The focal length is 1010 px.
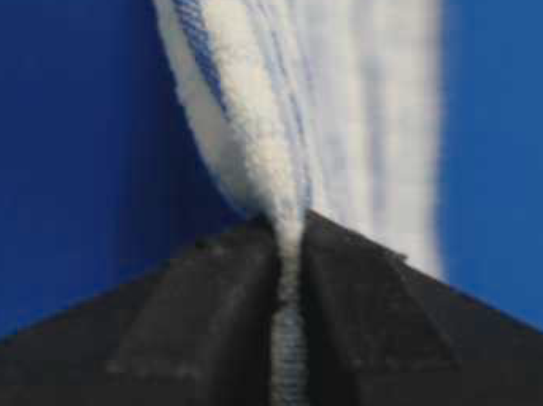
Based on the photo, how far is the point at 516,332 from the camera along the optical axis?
0.103 metres

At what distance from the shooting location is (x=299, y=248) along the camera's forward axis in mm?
140

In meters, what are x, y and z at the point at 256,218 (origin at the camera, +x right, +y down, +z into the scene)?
(-0.002, 0.002, 0.143)

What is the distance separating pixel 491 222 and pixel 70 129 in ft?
0.389

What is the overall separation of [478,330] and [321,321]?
0.021 m

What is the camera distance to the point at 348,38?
0.914 feet

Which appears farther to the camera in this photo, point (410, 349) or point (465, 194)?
point (465, 194)

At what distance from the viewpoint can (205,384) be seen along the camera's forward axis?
0.309ft

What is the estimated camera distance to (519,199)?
28.7 centimetres

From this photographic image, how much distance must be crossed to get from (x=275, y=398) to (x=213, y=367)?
4.4cm

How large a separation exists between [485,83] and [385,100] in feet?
0.104

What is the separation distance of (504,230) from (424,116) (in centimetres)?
3.9

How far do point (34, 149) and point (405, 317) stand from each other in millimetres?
176

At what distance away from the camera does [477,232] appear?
282 mm

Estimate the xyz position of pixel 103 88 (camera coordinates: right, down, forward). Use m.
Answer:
(-0.044, -0.031, 0.269)

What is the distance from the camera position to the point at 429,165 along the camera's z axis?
0.919 feet

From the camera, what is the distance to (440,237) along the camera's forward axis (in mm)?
279

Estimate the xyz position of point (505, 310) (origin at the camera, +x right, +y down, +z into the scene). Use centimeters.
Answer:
(6.5, 3.0, 28.0)

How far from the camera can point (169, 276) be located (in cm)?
12.3
